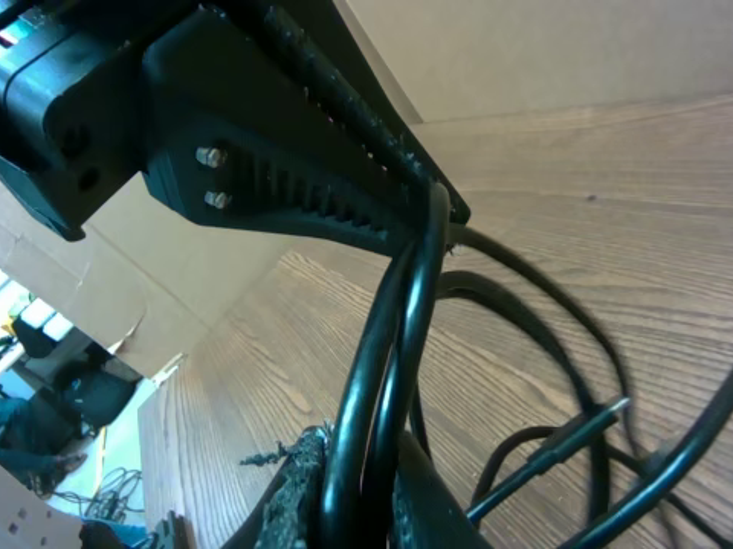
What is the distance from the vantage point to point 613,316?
41.7cm

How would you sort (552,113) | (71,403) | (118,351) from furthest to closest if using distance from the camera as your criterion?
(71,403) > (118,351) > (552,113)

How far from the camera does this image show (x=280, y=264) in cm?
100.2

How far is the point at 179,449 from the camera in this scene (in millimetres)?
745

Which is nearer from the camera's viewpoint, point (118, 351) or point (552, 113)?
point (552, 113)

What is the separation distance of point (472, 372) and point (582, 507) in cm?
16.4

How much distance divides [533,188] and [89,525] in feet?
1.90

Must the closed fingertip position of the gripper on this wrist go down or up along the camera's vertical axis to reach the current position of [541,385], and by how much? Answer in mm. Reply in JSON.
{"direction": "down", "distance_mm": 59}

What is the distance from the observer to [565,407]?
0.39 meters

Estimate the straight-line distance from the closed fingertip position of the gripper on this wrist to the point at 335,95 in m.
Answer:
0.08

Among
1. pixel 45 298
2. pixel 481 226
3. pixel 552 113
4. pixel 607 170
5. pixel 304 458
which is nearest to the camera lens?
pixel 304 458

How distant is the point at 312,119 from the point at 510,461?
0.35 metres

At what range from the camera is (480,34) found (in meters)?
0.72

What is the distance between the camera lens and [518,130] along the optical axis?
0.75 m

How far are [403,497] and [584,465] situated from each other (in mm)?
333

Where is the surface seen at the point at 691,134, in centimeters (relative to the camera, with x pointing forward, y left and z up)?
(50.6, -33.6, 14.5)

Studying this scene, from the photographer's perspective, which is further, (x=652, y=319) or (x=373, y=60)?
(x=373, y=60)

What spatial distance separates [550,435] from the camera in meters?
0.38

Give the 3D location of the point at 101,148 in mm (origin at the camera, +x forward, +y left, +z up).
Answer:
(103, 55, 26)

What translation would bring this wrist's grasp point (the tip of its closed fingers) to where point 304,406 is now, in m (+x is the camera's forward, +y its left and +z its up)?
(0.519, 0.076, -0.128)

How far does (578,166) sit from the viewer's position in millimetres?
593

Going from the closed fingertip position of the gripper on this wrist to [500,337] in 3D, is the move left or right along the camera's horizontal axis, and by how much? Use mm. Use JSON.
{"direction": "right", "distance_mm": 129}

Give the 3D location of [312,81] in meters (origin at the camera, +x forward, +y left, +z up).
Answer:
(0.116, 0.013, 0.045)

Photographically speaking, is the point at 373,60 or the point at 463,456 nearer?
the point at 463,456

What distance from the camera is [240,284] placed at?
1024 mm

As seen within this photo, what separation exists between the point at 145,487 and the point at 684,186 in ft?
2.60

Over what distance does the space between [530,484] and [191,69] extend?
363mm
